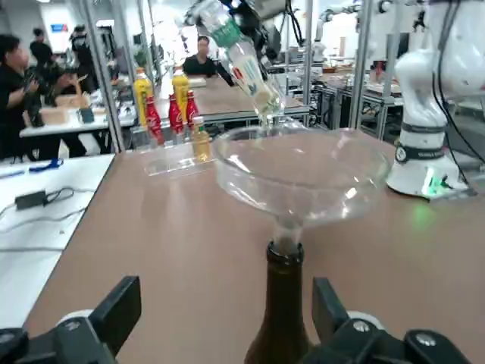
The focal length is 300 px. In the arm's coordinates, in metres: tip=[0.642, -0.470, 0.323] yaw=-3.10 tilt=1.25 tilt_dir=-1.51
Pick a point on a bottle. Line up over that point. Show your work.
Bottle: pixel (282, 318)
Spot straight below the gripper: below the image
Error right in the image ≈ 0.034 m
Error up in the image ≈ 0.060 m
Image right, in the arm's axes = (cos(yaw), sin(yaw)) = (cos(-3.10), sin(-3.10)) = (-0.999, -0.042)
Image up, in the arm's axes = (-sin(yaw), cos(yaw)) = (0.042, -0.999)
Move = error right × image right + error up × image up = 0.034 × (-0.999, -0.042) + 0.060 × (0.042, -0.999) = (-0.031, -0.061) m
Target = tip + move = (0.642, -0.470) + (-0.031, -0.061) = (0.611, -0.531) m
Length of the move = √((-0.031)² + (-0.061)²) = 0.068 m
Already lined up (within 0.02 m)? 0.068 ≥ 0.02, so no
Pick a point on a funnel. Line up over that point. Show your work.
Funnel: pixel (299, 170)
Spot straight below the gripper: below the image
Error right in the image ≈ 0.051 m
Error up in the image ≈ 0.091 m
Image right, in the arm's axes = (cos(yaw), sin(yaw)) = (cos(-3.10), sin(-3.10)) = (-0.999, -0.042)
Image up, in the arm's axes = (-sin(yaw), cos(yaw)) = (0.042, -0.999)
Move = error right × image right + error up × image up = 0.051 × (-0.999, -0.042) + 0.091 × (0.042, -0.999) = (-0.047, -0.093) m
Target = tip + move = (0.642, -0.470) + (-0.047, -0.093) = (0.595, -0.563) m
Length of the move = √((-0.047)² + (-0.093)²) = 0.104 m
Already lined up (within 0.02 m)? 0.104 ≥ 0.02, so no
